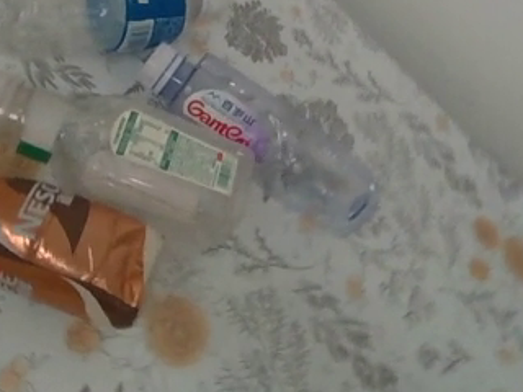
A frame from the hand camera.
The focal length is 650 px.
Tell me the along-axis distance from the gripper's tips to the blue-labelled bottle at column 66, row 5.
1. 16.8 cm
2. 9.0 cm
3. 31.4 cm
3.
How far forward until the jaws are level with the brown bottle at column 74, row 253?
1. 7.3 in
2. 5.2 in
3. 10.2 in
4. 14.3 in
1.
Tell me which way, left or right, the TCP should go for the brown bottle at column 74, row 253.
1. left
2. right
1.
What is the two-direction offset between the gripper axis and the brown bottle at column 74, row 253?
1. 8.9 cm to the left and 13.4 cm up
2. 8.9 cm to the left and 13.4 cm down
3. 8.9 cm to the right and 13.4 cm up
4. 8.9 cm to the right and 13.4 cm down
2.
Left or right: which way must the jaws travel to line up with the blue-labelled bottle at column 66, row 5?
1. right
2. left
2.
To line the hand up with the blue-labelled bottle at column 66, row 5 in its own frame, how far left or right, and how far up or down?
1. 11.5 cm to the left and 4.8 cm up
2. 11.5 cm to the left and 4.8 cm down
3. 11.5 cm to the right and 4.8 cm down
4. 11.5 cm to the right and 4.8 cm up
2.
